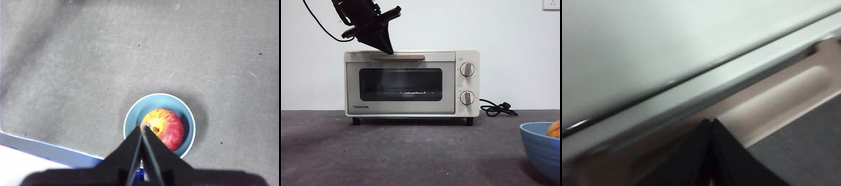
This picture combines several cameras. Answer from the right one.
How far forward of the tool tip is the beige handle near <792, 97>, along the tool axis? Roughly is fine. Write numbers in words.
=> One inch
gripper has to go left to reach the beige handle near <792, 97>?
=> Nope
